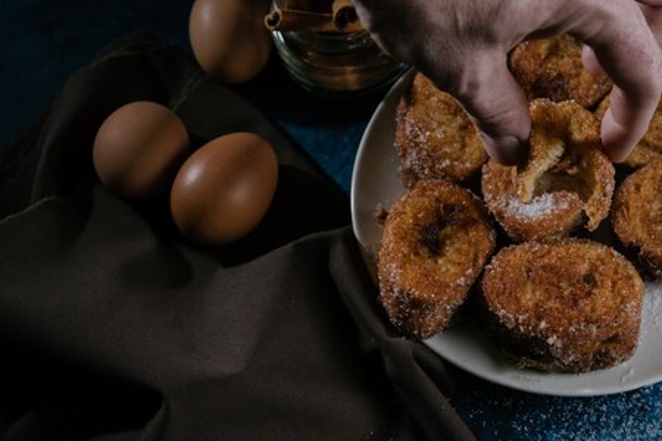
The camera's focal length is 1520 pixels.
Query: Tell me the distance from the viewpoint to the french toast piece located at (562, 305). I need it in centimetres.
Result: 68.8 centimeters.
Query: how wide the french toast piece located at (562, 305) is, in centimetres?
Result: 7.4 centimeters.
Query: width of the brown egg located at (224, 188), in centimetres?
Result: 4.5 centimeters.
